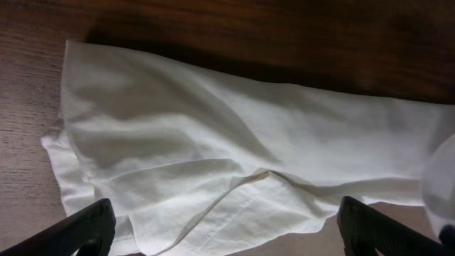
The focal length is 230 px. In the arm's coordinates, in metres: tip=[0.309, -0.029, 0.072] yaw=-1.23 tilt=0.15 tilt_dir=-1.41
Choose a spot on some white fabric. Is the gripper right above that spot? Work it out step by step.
White fabric: pixel (225, 156)
Spot straight below the gripper: (213, 136)
Gap right in the picture ≈ 0.008 m
Gap up in the picture ≈ -0.019 m
Picture right, in the arm's axes = (cos(yaw), sin(yaw)) = (cos(-1.23), sin(-1.23)) = (0.334, -0.942)
Picture up, in the arm's axes = (-sin(yaw), cos(yaw)) = (0.942, 0.334)
Move = gap right * picture right + gap up * picture up = 0.008 * (0.334, -0.942) + (-0.019) * (0.942, 0.334) = (-0.015, -0.014) m
Goal = tip + move = (0.309, -0.029) + (-0.015, -0.014) = (0.294, -0.043) m
Length of the move = sqrt((-0.015)^2 + (-0.014)^2) = 0.021 m
Lined up (within 0.02 m)? 0.021 >= 0.02, so no
